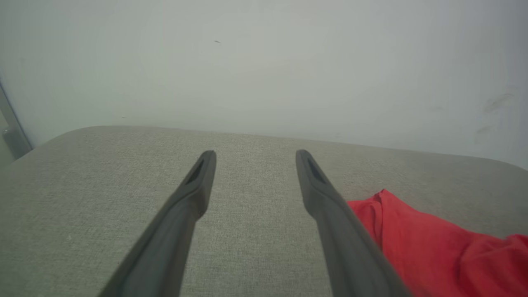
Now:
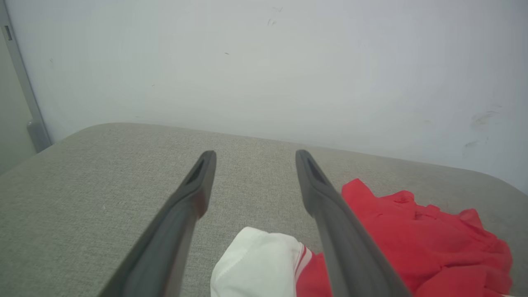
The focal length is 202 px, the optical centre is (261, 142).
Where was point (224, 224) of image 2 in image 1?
[219, 252]
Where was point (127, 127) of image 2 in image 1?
[106, 132]
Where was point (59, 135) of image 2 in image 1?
[39, 142]
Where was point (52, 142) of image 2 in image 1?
[30, 150]
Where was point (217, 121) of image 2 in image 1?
[210, 118]
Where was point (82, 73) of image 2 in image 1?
[57, 73]
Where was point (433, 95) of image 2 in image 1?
[445, 79]
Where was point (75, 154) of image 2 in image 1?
[42, 168]
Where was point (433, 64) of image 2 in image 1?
[446, 44]
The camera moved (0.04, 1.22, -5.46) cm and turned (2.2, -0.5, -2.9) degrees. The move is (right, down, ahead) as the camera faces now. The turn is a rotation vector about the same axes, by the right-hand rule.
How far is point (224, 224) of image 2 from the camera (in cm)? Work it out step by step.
Match in image 1: (219, 252)
Lens distortion: small
With the camera's turn undone = (219, 252) rotated by (-2.2, 0.5, 2.9) degrees = (214, 260)
Disparity in y = 260 - 224 = 36 px
Pixels from centre = 260 - 142 = 118 px
Depth = (focal length · move down - pixels from centre · move ahead) / disparity = (202 · 1.22 - 118 · (-5.46)) / 36 = (246.44 - (-644.28)) / 36 = 890.72 / 36 = 24.7 cm
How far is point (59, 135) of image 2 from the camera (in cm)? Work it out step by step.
Match in image 1: (39, 142)
Lens distortion: too large to triangulate
Depth by eye ≈ 67.1 cm
